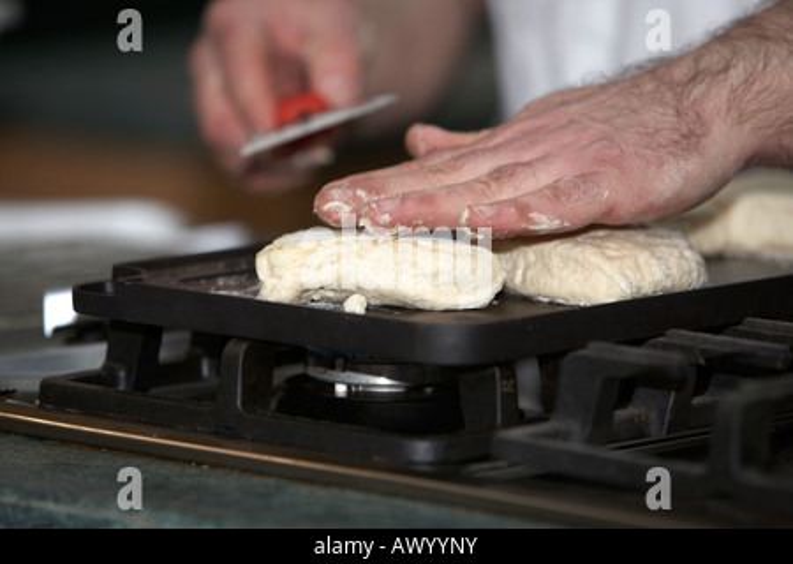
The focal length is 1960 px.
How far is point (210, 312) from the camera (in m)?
0.769
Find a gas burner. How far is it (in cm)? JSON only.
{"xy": [374, 395], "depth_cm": 78.4}
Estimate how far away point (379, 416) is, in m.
0.775
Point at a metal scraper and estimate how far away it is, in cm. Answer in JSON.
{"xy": [314, 126], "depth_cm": 104.8}
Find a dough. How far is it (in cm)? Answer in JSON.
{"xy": [377, 270], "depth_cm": 77.3}
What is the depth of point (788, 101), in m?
0.858
